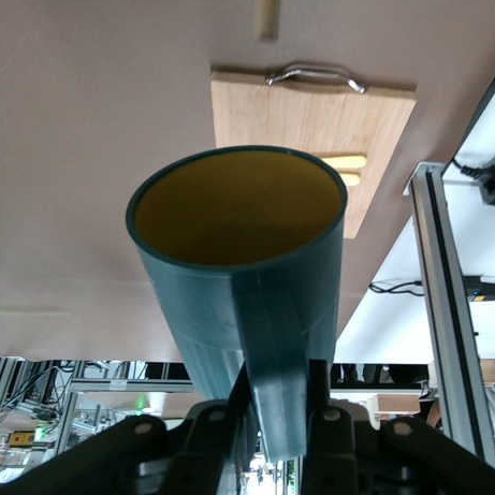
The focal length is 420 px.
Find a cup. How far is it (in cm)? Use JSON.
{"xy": [245, 292], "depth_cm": 13.6}
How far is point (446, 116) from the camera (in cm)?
52.9
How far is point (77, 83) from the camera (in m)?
0.477
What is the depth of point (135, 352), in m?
1.498
